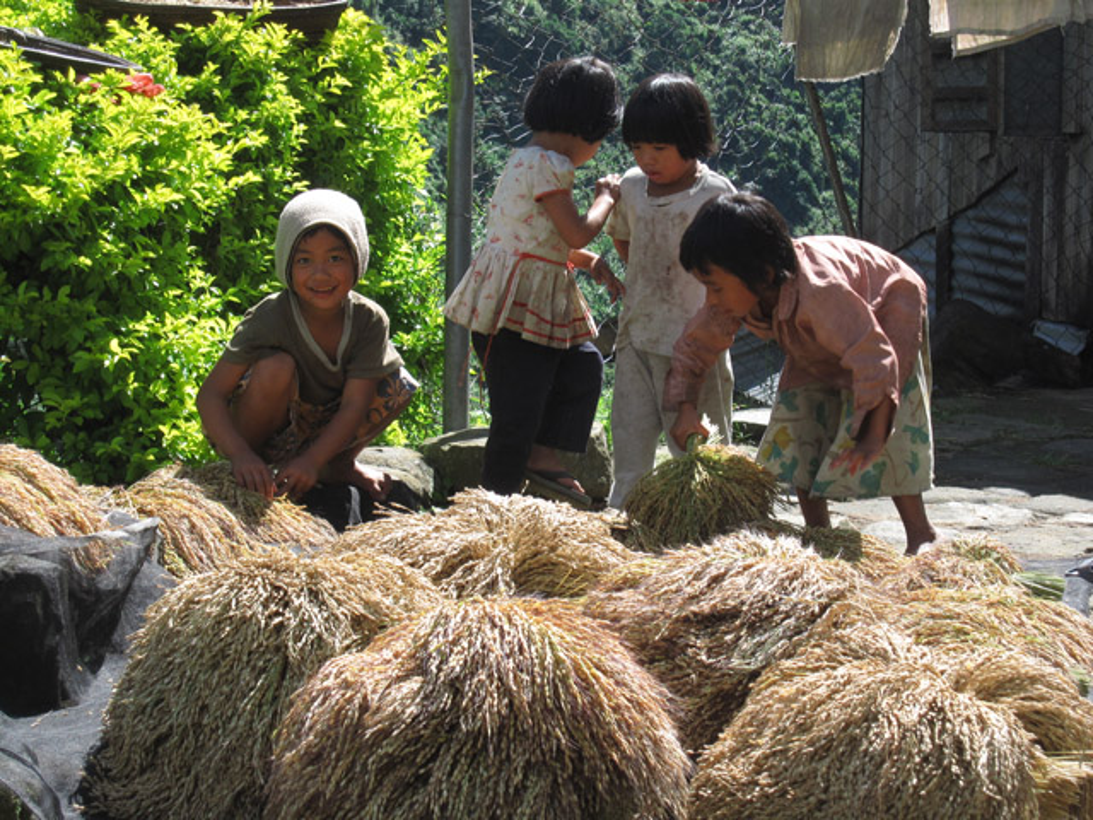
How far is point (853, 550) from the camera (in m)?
3.740
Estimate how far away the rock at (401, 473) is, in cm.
563.3
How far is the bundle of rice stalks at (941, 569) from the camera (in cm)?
335.5
